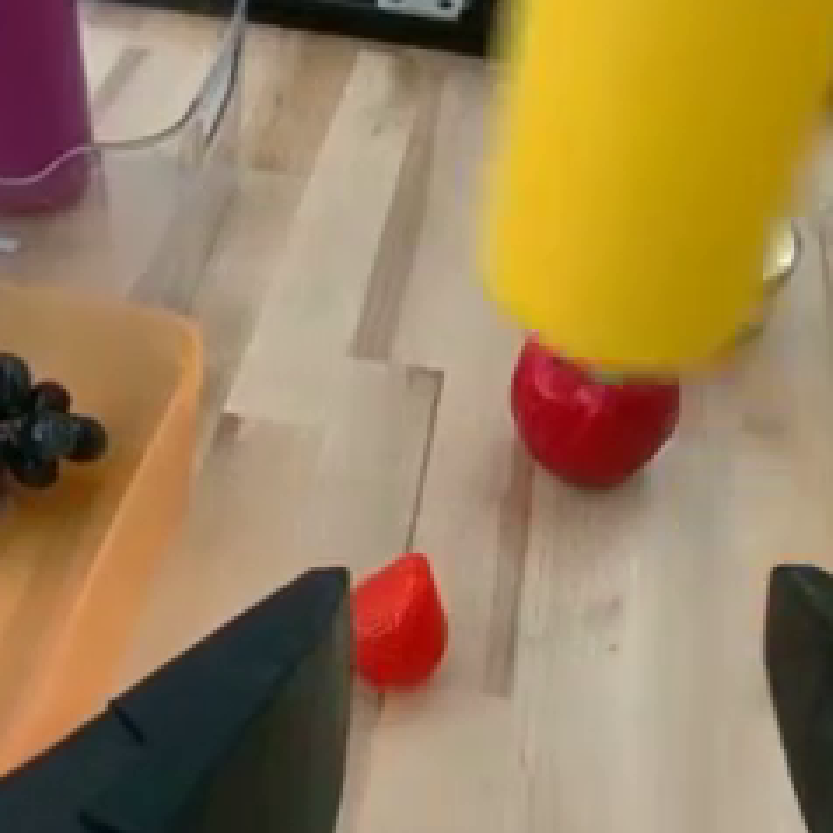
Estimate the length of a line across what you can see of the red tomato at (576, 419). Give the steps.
Actual size ≈ 5.9 cm
Edge pixels: (513, 400), (660, 445)
Size in the image = sqrt((660 - 513)^2 + (445 - 400)^2) = 154 px
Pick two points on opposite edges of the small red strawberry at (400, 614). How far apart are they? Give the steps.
Actual size ≈ 4.2 cm
Edge pixels: (400, 558), (400, 687)
Size in the image = 687 - 558 = 129 px
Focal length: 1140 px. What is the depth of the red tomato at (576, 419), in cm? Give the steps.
Distance = focal length * actual size / size in the image = 1140 * 5.9 / 154 = 43.7 cm
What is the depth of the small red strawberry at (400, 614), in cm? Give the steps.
Distance = focal length * actual size / size in the image = 1140 * 4.2 / 129 = 37.1 cm
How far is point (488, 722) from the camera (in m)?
0.383
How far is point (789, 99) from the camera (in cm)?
22.4
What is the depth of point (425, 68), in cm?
67.9
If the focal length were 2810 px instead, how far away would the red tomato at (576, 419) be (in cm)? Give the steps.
Distance = focal length * actual size / size in the image = 2810 * 5.9 / 154 = 107.7 cm
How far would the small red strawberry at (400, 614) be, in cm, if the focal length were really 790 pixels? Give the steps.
Distance = focal length * actual size / size in the image = 790 * 4.2 / 129 = 25.7 cm
